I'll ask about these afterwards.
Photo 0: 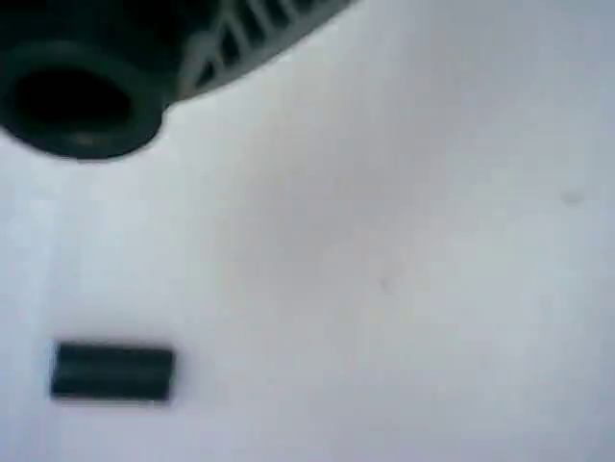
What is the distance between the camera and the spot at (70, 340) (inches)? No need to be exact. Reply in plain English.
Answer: The spot at (70, 340) sits 11 in from the camera.
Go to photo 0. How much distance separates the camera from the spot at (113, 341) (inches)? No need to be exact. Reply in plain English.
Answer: The scene depth at the spot at (113, 341) is 11 in.
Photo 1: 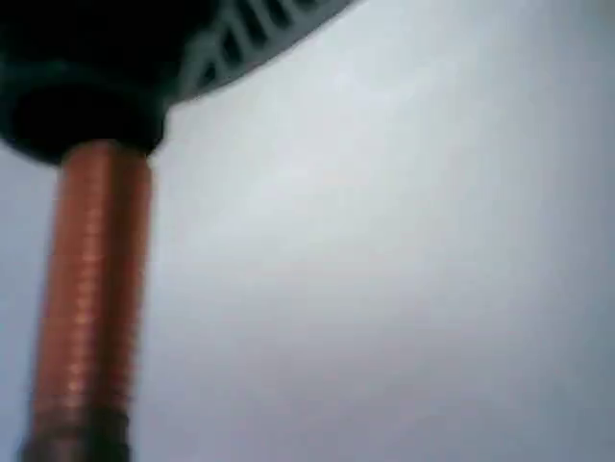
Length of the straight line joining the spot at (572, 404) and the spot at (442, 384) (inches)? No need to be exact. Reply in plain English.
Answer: From the spot at (572, 404) to the spot at (442, 384) it is 2 in.
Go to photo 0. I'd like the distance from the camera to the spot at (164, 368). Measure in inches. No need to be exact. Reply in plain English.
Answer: The depth of the spot at (164, 368) is 11 in.
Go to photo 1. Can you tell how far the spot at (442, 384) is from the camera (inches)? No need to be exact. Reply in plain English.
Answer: The distance from the camera to the spot at (442, 384) is 8 in.
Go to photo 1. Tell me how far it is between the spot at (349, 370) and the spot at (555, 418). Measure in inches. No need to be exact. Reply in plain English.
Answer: The real-world distance between the spot at (349, 370) and the spot at (555, 418) is approximately 4 in.
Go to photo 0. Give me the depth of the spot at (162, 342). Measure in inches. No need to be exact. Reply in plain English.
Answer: The camera is separated from the spot at (162, 342) by 11 in.
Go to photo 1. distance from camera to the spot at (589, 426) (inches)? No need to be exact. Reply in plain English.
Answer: From where the picture was taken, the spot at (589, 426) is about 8 in away.
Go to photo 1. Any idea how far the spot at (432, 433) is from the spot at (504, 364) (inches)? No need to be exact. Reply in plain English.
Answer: The spot at (432, 433) and the spot at (504, 364) are 2 in apart.
